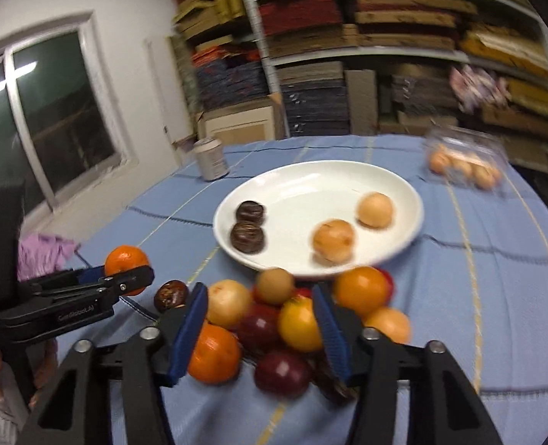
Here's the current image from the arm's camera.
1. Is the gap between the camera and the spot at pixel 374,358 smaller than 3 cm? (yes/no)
no
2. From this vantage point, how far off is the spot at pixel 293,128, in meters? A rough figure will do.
1.40 m
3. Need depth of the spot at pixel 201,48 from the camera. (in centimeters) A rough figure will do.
133 cm
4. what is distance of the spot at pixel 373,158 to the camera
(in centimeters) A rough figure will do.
45 cm
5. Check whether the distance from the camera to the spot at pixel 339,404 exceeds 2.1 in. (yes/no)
yes
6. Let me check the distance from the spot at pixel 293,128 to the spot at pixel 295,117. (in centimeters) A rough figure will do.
8 cm
